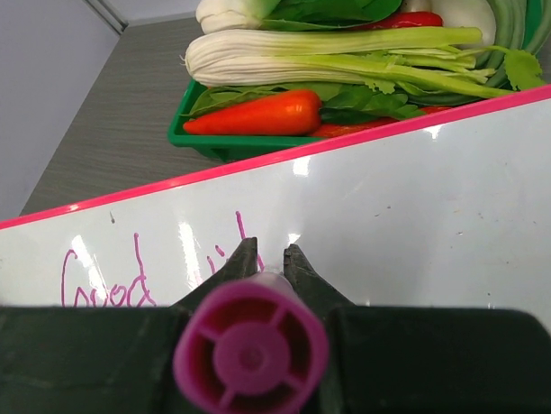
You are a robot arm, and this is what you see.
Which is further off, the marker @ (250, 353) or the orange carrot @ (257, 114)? orange carrot
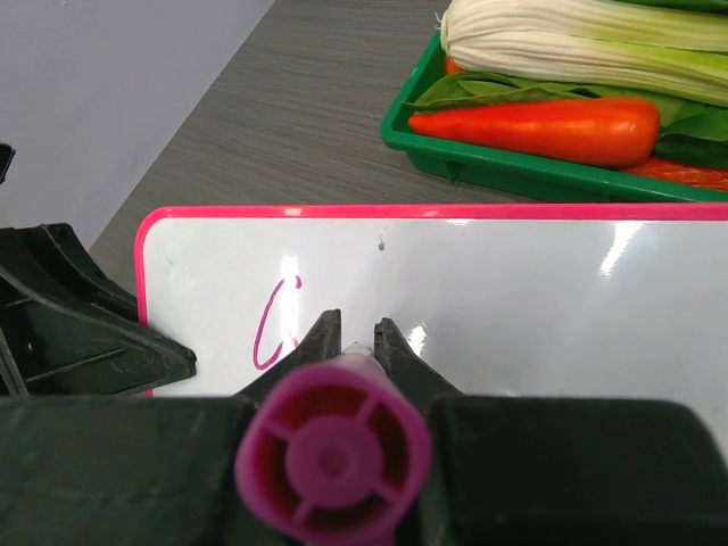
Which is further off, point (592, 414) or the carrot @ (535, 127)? carrot @ (535, 127)
